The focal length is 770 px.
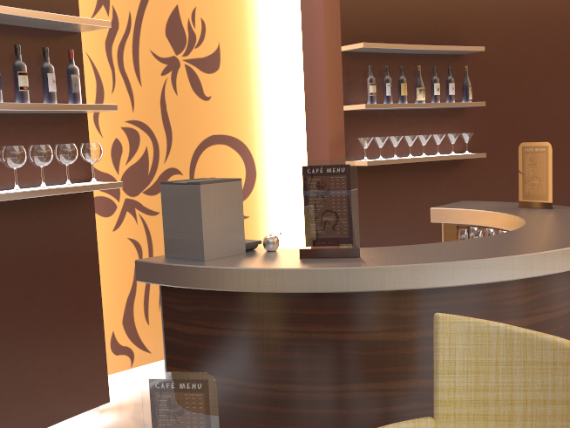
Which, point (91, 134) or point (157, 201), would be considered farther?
point (157, 201)

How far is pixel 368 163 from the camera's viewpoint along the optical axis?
19.0 feet

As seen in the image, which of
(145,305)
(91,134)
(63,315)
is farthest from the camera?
(145,305)

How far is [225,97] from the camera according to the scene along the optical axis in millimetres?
6105

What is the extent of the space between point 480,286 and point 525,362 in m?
0.77

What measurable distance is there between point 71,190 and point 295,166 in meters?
2.91

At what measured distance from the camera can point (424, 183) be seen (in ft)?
21.1

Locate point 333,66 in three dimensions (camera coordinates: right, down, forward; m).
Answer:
(0.37, -1.13, 5.99)

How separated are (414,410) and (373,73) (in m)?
3.54

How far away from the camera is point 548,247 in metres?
3.26

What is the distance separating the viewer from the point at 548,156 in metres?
4.74

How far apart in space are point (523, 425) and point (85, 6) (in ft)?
13.5

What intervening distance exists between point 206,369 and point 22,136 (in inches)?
65.4

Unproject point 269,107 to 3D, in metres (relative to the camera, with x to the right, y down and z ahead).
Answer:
(-0.13, -0.88, 6.43)

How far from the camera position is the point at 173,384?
2.03 metres

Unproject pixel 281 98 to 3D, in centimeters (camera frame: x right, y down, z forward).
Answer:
(-2, -97, 652)

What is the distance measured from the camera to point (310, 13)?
23.4ft

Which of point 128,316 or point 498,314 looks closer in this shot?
point 498,314

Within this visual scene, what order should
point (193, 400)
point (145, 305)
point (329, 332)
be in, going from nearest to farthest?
point (193, 400) → point (329, 332) → point (145, 305)

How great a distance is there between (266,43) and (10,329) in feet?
11.0

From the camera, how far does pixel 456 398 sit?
2485mm

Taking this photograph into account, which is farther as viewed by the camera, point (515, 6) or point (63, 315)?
point (515, 6)

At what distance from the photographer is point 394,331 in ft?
10.1
